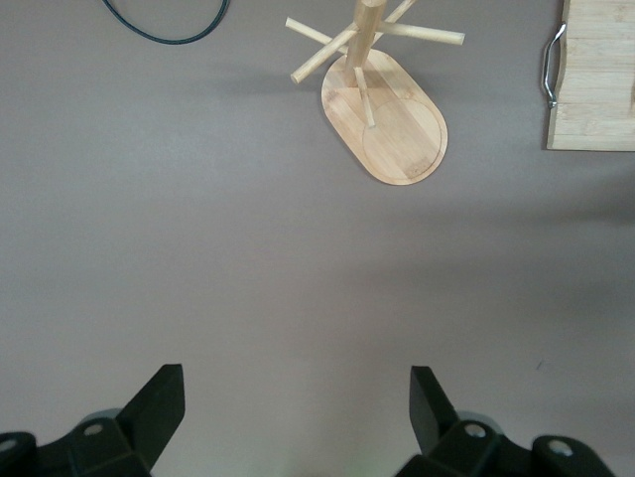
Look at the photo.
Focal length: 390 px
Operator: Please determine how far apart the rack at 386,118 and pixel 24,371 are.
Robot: 73.9 cm
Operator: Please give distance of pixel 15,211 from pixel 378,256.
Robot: 58.8 cm
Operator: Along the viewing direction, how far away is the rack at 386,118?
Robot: 57.6 cm
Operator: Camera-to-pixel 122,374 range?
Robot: 65.9 cm
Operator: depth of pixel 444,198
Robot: 60.6 cm
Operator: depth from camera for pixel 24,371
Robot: 65.9 cm
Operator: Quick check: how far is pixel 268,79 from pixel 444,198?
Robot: 32.6 cm
